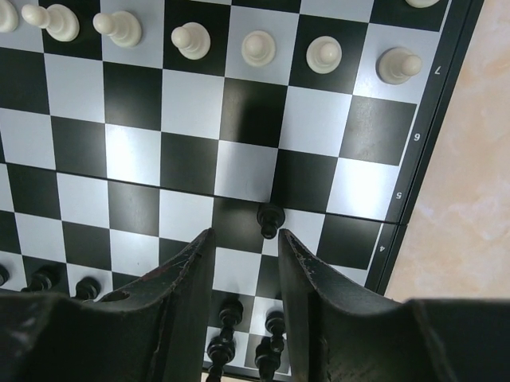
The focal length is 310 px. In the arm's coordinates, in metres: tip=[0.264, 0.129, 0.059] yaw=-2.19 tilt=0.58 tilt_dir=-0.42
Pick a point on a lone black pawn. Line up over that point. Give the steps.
Lone black pawn: pixel (271, 219)
Spot straight below the gripper: (253, 215)
Gap right in the image: about 0.010 m
Gap up in the image: about 0.001 m
Image right, in the arm's axes = (cos(yaw), sin(yaw)) = (cos(-2.19), sin(-2.19)) = (-0.580, -0.814)
Image up, in the arm's axes = (-sin(yaw), cos(yaw)) = (0.814, -0.580)
Move = gap right * image right + gap up * image up = 0.010 * (-0.580, -0.814) + 0.001 * (0.814, -0.580) = (-0.005, -0.009) m
New position = tip + move = (0.264, 0.129) + (-0.005, -0.009) = (0.259, 0.120) m
Length of the move = sqrt((-0.005)^2 + (-0.009)^2) = 0.010 m
Lined up before moving (within 0.02 m)? 0.010 < 0.02, so yes
